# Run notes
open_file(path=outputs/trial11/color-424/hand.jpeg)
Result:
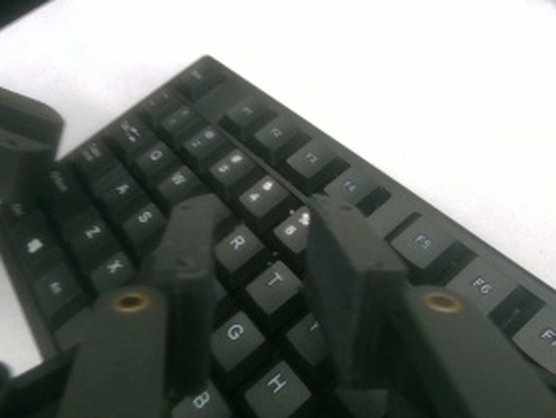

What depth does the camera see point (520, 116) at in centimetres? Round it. 19 centimetres
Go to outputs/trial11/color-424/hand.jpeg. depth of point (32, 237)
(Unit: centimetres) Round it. 16 centimetres
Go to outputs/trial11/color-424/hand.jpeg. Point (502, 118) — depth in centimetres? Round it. 19 centimetres
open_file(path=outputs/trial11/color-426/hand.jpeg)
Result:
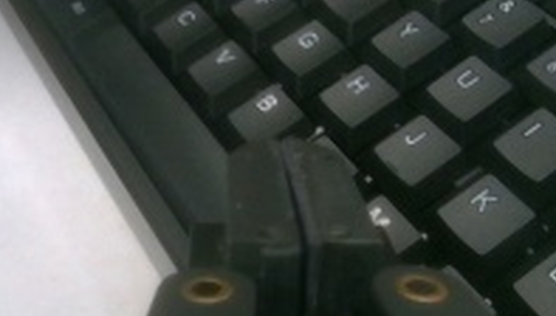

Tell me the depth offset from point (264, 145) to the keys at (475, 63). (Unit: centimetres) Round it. 3 centimetres
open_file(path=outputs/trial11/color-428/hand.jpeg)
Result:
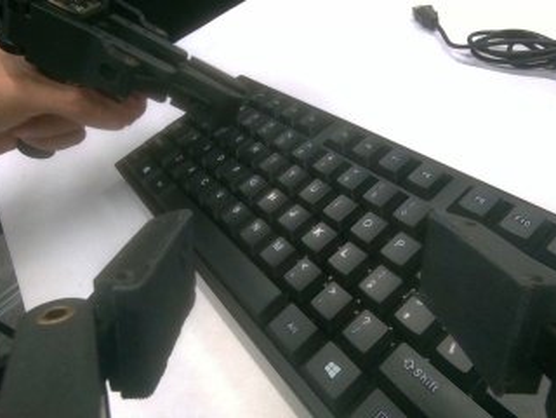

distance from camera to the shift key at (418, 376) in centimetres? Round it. 13 centimetres
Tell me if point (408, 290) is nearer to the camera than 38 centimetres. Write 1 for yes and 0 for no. 1
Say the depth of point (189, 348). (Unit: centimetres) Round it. 18 centimetres
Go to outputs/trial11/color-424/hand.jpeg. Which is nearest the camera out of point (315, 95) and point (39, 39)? point (315, 95)
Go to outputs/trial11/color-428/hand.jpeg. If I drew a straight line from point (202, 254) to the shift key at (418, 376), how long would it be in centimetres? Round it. 12 centimetres
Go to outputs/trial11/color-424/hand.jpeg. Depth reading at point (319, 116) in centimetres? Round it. 20 centimetres
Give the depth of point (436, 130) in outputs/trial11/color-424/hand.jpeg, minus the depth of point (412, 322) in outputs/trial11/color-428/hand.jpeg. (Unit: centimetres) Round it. 4 centimetres
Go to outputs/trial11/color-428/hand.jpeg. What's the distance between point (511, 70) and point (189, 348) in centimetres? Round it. 27 centimetres
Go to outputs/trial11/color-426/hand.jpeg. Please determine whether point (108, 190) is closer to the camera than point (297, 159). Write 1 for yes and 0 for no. 0
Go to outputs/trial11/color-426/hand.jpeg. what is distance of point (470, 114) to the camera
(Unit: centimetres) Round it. 13 centimetres
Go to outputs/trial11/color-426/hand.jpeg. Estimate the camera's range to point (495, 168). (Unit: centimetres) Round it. 13 centimetres
